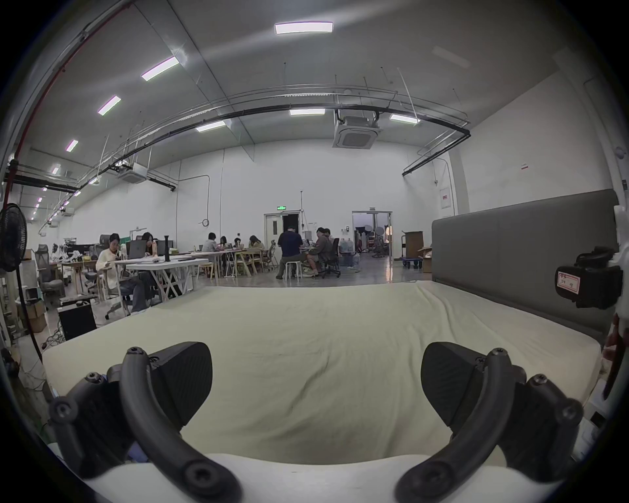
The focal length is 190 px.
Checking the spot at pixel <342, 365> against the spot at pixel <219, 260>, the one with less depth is the spot at pixel <342, 365>.
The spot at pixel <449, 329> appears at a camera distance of 554 mm.
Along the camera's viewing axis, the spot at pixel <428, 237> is 7337 mm out.
